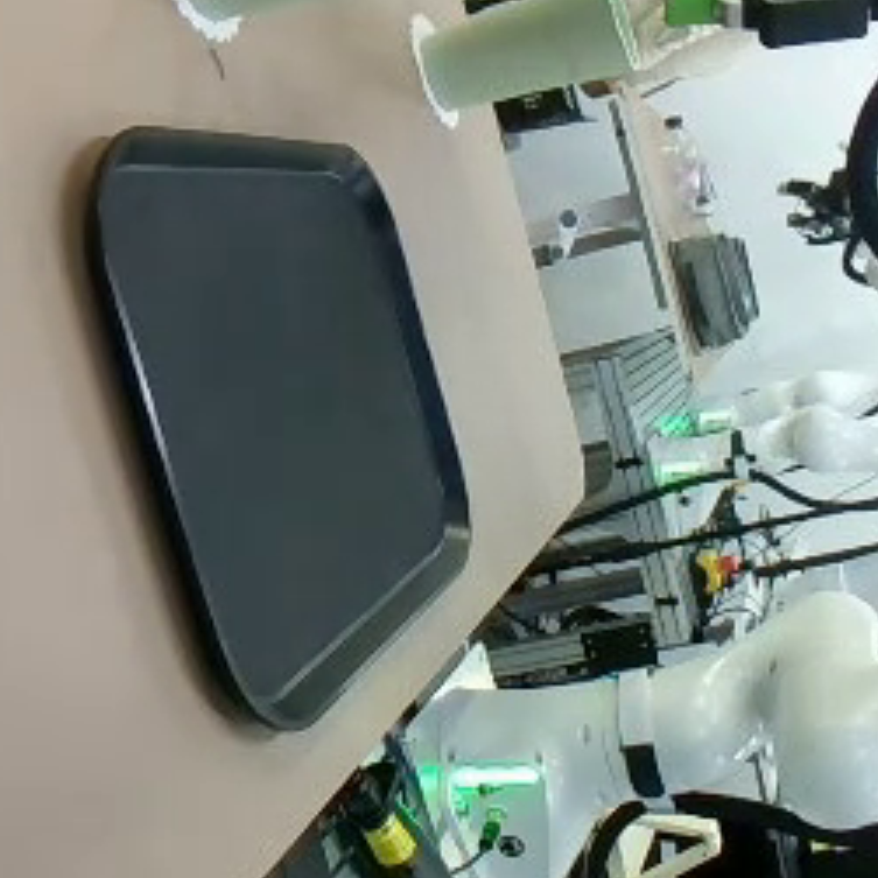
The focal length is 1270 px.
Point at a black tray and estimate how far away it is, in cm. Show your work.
Position in the image: (246, 267)
Edge pixels: (211, 134), (359, 670)
Size in pixels = sqrt((359 - 211)**2 + (670 - 134)**2) = 556 px
Actual size ~ 26.7 cm
Depth = focal length * actual size / size in pixels = 1270 * 26.7 / 556 = 61.0 cm
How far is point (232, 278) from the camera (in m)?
0.575
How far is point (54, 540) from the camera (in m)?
0.410
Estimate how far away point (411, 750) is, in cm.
92.1
